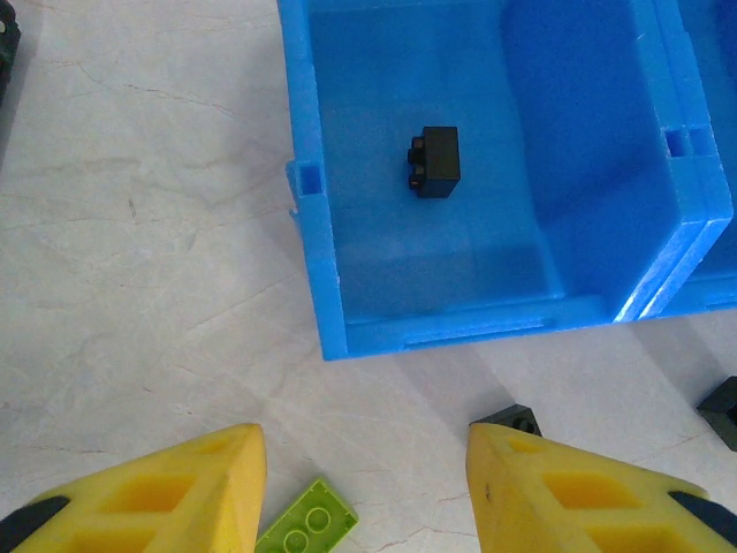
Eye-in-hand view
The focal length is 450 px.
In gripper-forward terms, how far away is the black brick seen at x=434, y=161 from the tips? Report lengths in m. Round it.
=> Approx. 0.19 m
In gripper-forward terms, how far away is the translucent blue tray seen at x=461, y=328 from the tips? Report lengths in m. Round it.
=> Approx. 0.11 m
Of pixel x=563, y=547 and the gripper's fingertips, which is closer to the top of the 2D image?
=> The gripper's fingertips
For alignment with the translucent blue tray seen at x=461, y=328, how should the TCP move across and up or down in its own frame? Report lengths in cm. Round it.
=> Right: 5 cm, down: 4 cm
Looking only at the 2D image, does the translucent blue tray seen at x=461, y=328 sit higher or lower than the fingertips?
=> Higher
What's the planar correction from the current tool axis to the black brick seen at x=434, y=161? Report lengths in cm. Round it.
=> Right: 4 cm, up: 2 cm
